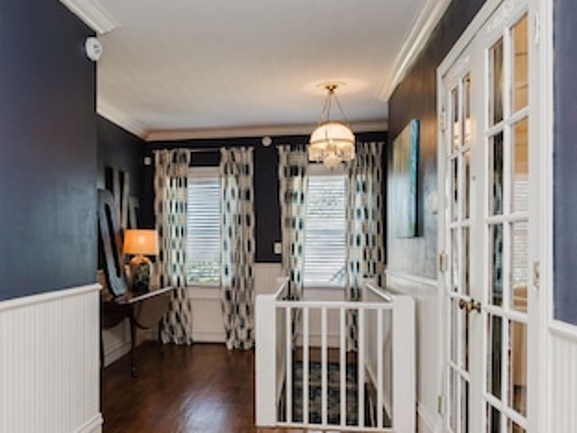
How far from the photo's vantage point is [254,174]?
22.3 ft

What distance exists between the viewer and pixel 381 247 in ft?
21.6

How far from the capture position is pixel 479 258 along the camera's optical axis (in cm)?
253

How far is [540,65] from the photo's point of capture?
1890mm

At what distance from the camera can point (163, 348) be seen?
6298 millimetres

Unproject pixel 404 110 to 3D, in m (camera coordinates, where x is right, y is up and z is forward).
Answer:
(0.82, 0.78, 4.63)

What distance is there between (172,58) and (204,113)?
5.93 ft

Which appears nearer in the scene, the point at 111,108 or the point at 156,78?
the point at 156,78

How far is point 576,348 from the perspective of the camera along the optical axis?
1.64 metres

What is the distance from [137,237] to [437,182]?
130 inches

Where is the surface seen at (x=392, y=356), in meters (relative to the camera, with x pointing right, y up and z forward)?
(0.64, -0.89, 3.83)

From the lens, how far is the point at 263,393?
3.66m

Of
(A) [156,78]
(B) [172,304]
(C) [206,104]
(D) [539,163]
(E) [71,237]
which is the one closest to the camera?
(D) [539,163]

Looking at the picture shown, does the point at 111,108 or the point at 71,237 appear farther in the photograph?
the point at 111,108

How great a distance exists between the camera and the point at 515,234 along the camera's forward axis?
2.18 m

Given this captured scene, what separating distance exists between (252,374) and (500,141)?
3.49m

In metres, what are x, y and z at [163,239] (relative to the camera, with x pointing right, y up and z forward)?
(-1.45, -0.27, 6.65)

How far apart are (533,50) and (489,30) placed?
0.53 metres

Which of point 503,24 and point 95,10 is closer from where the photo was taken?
point 503,24

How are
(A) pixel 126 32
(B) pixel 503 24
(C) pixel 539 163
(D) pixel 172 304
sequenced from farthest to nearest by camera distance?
(D) pixel 172 304 > (A) pixel 126 32 > (B) pixel 503 24 > (C) pixel 539 163

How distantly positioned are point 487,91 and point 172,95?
3203mm

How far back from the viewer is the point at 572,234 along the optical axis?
5.58 feet

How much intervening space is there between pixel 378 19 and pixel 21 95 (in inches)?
81.4
